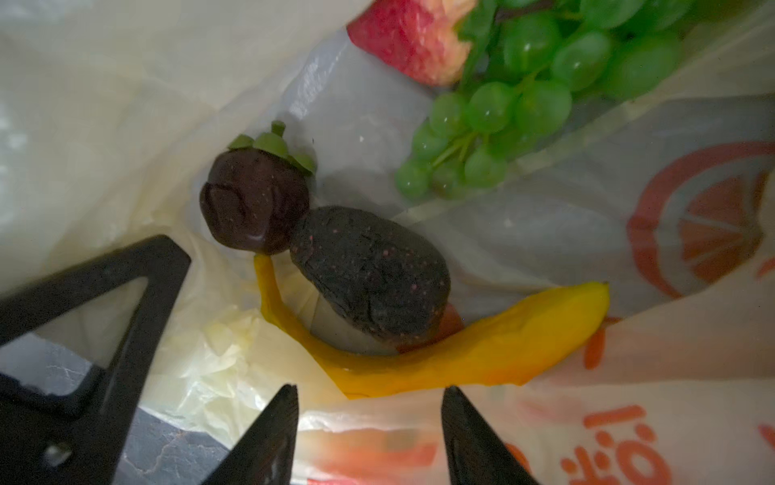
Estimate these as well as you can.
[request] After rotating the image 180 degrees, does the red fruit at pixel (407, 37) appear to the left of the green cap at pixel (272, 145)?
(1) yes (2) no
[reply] (1)
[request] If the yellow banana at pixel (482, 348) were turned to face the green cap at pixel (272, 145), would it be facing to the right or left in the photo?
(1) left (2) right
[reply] (1)
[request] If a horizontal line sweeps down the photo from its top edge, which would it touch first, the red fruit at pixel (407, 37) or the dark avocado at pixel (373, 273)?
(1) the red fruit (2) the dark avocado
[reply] (1)
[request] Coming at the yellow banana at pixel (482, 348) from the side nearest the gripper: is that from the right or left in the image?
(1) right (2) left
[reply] (2)
